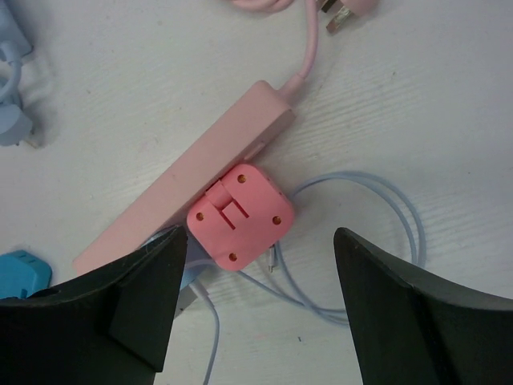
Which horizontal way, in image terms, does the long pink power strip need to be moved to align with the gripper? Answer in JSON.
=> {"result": "right"}
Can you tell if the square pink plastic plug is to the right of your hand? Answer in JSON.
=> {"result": false}
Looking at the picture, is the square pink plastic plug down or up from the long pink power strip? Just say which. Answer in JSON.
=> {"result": "down"}
